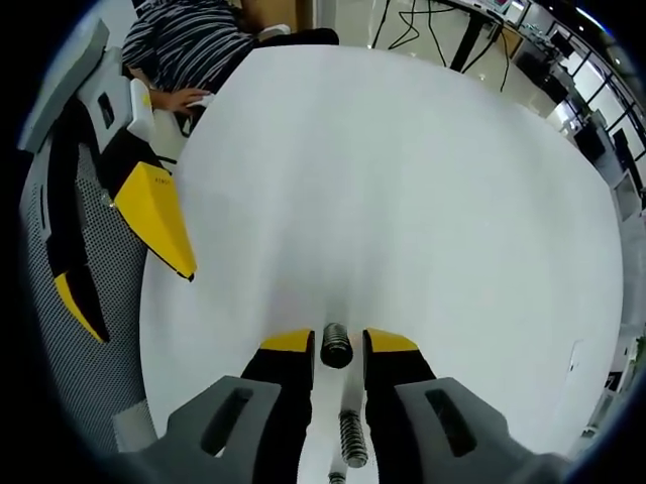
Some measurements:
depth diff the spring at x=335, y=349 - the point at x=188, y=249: 22 millimeters
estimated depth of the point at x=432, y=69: 232 millimeters
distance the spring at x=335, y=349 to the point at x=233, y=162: 180 millimeters
